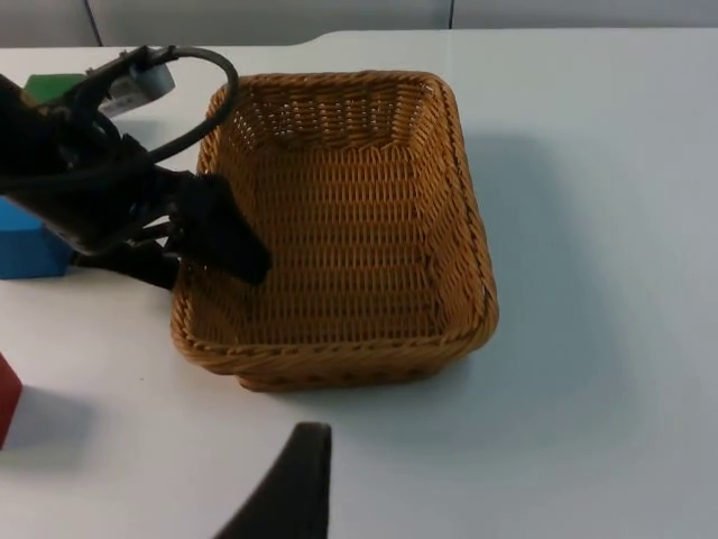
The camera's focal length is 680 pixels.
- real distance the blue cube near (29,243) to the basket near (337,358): 25.5 cm
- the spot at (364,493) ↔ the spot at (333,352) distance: 8.7 cm
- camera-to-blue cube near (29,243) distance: 49.4 cm
